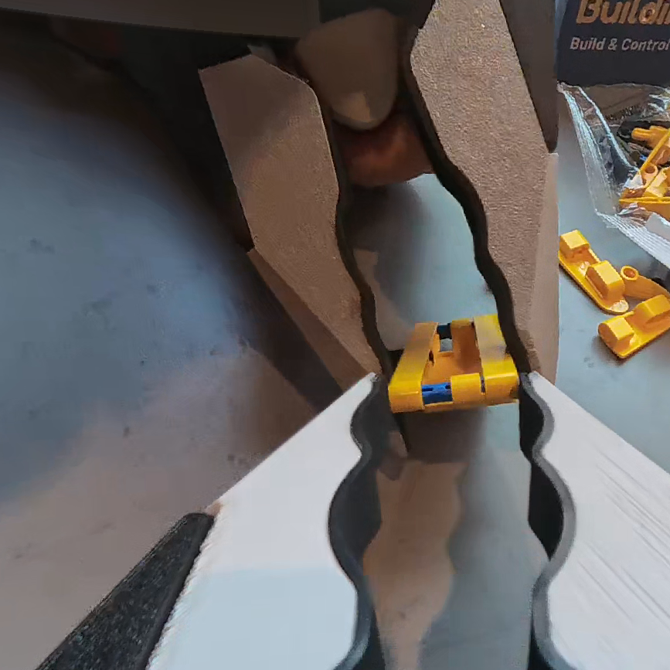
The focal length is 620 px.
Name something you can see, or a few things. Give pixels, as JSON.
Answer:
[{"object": "assembly", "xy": [453, 369]}]

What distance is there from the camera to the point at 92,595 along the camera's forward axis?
6.47 inches

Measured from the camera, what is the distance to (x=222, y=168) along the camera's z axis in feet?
0.537

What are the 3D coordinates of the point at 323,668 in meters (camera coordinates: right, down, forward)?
(-0.001, 0.038, 0.066)

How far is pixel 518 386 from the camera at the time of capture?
0.454 feet

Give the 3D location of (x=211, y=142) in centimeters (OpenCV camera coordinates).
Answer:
(-2.5, -4.2, 16.4)

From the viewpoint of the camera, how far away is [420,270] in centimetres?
23.6

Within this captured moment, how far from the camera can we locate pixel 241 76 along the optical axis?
16.3cm

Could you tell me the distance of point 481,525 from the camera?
0.563 feet

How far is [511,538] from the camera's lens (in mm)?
168

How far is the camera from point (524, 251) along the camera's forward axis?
5.97 inches
